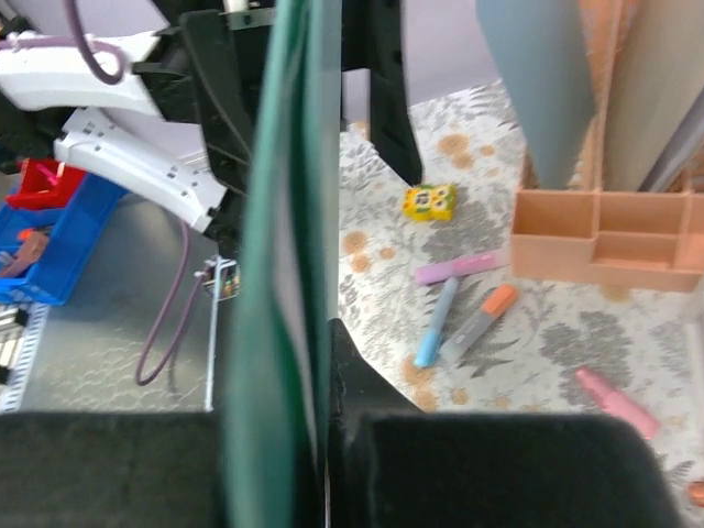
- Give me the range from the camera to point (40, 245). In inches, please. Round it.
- The range from the camera to point (40, 245) is 30 inches.
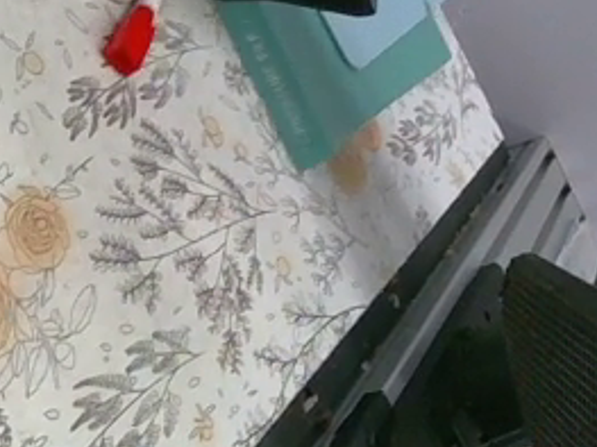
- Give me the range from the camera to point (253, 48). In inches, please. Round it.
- The range from the camera to point (253, 48) is 18 inches.
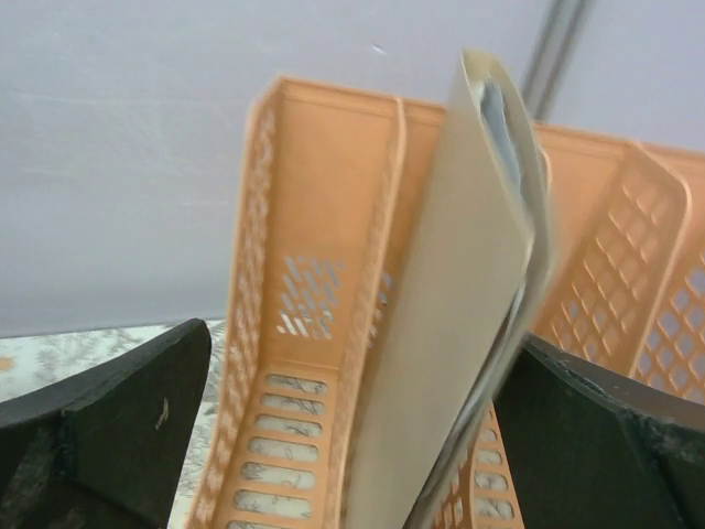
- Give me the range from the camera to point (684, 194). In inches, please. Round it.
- The range from the camera to point (684, 194) is 11 inches.
